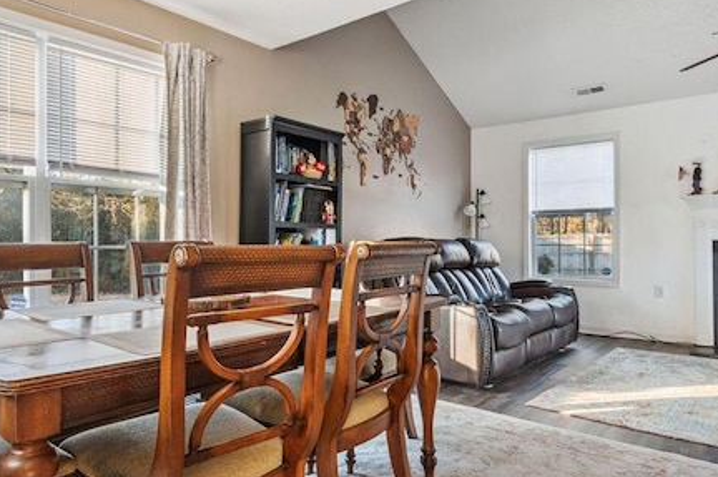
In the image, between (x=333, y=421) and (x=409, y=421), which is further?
(x=409, y=421)

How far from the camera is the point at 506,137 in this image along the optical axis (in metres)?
6.69

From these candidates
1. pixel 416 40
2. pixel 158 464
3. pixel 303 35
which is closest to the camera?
pixel 158 464

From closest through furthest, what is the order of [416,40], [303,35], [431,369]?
1. [431,369]
2. [303,35]
3. [416,40]

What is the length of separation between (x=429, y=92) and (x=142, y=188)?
151 inches

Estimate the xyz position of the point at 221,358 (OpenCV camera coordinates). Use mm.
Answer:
(-350, 303, 1269)

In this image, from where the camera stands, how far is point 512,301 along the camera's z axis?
476 centimetres

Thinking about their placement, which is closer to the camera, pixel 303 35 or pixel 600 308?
pixel 303 35

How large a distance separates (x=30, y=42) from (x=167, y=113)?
827 mm

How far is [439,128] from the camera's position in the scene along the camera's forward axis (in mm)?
6233

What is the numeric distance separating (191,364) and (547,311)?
12.6 feet

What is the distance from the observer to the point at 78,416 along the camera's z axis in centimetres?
100

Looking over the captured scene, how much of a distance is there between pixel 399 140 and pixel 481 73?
50.9 inches

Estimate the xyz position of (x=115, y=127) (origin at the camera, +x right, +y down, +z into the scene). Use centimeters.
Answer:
(-151, -69, 307)

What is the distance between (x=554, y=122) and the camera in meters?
6.36

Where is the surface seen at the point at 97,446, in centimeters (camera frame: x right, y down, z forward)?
(-67, 53, 125)

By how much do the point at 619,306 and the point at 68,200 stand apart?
18.0 feet

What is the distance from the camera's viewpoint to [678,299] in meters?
5.62

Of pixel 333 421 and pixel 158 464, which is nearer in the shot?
pixel 158 464

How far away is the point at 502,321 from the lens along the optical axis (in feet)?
12.6

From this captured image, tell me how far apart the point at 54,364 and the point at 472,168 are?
636 centimetres

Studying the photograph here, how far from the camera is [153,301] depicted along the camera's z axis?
2051 mm

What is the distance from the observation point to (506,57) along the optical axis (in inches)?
222
